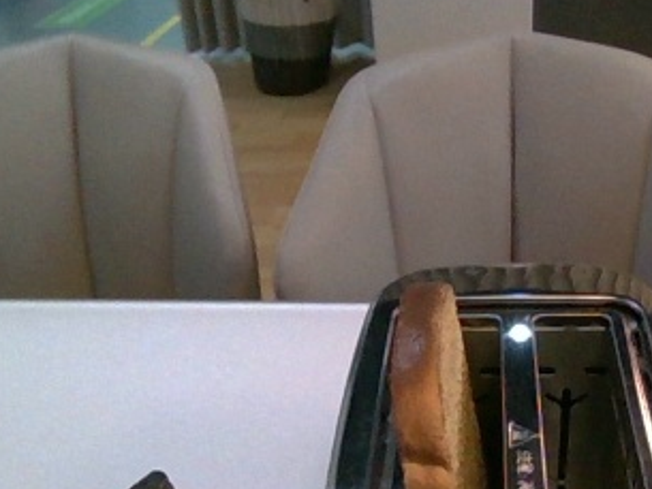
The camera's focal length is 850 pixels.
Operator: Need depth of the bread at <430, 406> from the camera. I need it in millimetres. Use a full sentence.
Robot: Relative to the camera, the bread at <430, 406> sits at a depth of 290 millimetres.
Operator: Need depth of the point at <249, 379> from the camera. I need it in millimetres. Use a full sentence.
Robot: Relative to the camera, the point at <249, 379> sits at a depth of 711 millimetres.
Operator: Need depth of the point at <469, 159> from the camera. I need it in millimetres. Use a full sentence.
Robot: Relative to the camera, the point at <469, 159> sits at a depth of 883 millimetres.
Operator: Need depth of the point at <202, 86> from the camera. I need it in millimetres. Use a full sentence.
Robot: Relative to the camera, the point at <202, 86> sits at a depth of 952 millimetres.
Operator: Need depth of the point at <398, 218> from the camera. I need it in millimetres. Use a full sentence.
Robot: Relative to the camera, the point at <398, 218> sits at a depth of 886 millimetres.
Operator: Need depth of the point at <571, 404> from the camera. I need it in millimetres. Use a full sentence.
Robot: Relative to the camera, the point at <571, 404> sits at a depth of 417 millimetres.
